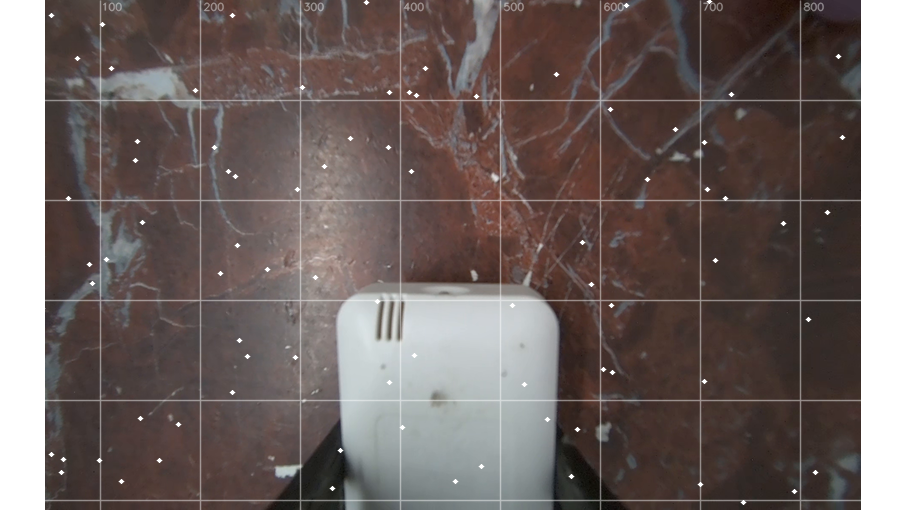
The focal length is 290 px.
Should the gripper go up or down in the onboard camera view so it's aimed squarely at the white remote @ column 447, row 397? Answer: Up
